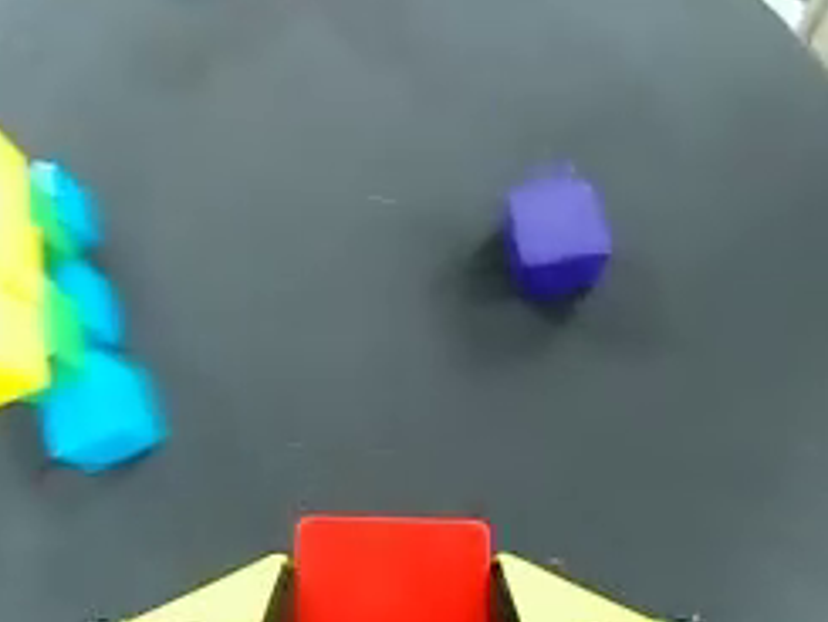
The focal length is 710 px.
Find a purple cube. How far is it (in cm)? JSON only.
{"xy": [552, 214], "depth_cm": 23.2}
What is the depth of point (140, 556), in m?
0.237
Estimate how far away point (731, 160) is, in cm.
26.6
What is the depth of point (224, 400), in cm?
25.4
